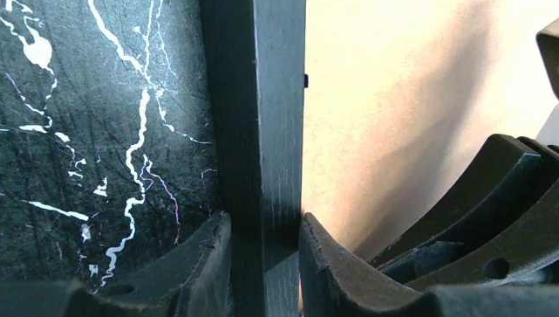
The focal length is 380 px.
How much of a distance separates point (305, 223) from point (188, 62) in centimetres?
6.4

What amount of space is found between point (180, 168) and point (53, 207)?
3.9 centimetres

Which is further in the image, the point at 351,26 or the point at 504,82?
the point at 504,82

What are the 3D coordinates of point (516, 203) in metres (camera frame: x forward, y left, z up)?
(0.171, -0.107, -0.020)

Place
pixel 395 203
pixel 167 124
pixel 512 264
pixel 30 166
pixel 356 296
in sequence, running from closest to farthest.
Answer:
pixel 356 296 < pixel 30 166 < pixel 167 124 < pixel 512 264 < pixel 395 203

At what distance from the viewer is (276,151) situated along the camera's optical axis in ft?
0.399

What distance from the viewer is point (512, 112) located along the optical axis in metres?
0.264

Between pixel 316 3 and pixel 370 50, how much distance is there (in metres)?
0.036

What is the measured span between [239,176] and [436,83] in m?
0.117

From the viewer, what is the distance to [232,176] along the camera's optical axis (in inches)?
5.15

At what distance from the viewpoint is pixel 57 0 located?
86 millimetres

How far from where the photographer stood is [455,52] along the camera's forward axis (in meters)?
0.188

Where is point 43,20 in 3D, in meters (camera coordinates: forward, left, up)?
(0.086, 0.055, 0.032)

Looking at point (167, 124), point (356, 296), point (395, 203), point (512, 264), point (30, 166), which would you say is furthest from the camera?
point (395, 203)

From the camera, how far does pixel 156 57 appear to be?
0.107 meters

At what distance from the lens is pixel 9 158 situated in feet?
0.302

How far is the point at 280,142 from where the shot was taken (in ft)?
0.398

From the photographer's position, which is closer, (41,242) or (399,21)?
(41,242)

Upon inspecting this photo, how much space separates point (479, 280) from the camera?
0.483 ft

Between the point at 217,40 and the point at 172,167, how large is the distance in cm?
4.4

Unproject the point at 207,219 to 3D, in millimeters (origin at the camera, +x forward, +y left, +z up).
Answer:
(136, 26, -22)

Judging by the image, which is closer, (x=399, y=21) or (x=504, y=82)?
(x=399, y=21)

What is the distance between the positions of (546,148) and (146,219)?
0.553 feet
